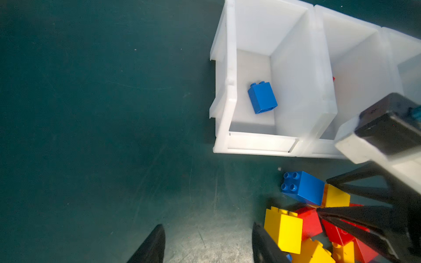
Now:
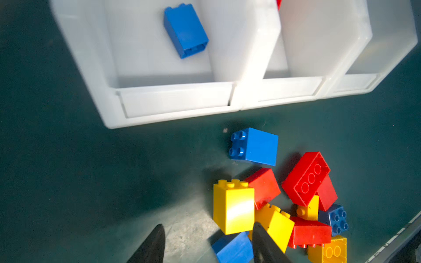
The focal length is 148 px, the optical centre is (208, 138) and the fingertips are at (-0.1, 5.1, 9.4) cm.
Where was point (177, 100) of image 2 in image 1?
[257, 143]
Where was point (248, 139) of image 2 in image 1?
[301, 179]
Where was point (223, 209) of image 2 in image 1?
[277, 229]
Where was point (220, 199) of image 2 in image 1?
[274, 221]
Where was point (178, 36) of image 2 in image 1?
[258, 101]
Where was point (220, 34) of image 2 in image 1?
[288, 104]
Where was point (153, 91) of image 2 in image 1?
[246, 136]
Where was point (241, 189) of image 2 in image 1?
[293, 216]
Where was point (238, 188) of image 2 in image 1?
[290, 215]
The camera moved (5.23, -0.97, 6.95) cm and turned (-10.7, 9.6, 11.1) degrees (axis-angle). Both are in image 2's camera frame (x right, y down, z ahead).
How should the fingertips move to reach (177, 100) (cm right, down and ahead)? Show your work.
Match in image 1: (257, 143)
Lens distortion: small
Without the rotation = (257, 143) rotated by (10.7, -9.6, -11.1) degrees = (229, 109)
Disparity in x = 229 - 177 = 52 px
Pixels from centre = 229 - 208 = 21 px
Depth = (focal length * move right - pixels from centre * move ahead) / disparity = (148 * 5.23 - 21 * 6.95) / 52 = (774.04 - 145.95) / 52 = 628.09 / 52 = 12.1 cm
Right of the camera ≈ -2.5 cm
Down from the camera ≈ -2.9 cm
Offset = (right, down, depth) - fingertips = (-2.5, -2.9, 12.1) - (-0.1, 5.1, 9.4) = (-2.4, -8.0, 2.7) cm
Would closing now pinch that exact spot? no
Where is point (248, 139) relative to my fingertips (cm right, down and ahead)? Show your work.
Match in image 1: (301, 179)
Lens distortion: small
Without the rotation = (301, 179) rotated by (10.7, -9.6, -11.1) degrees = (271, 134)
Disparity in x = 271 - 248 = 23 px
Pixels from centre = 271 - 208 = 63 px
Depth = (focal length * move right - pixels from centre * move ahead) / disparity = (148 * 5.23 - 63 * 6.95) / 23 = (774.04 - 437.85) / 23 = 336.19 / 23 = 14.6 cm
Right of the camera = (x - centre x) * depth / focal length = (248 - 208) * 14.6 / 148 = 3.9 cm
Down from the camera = (y - centre y) * depth / focal length = (139 - 138) * 14.6 / 148 = 0.1 cm
Offset = (right, down, depth) - fingertips = (3.9, 0.1, 14.6) - (-0.1, 5.1, 9.4) = (4.0, -5.0, 5.2) cm
Would closing now pinch that exact spot? no
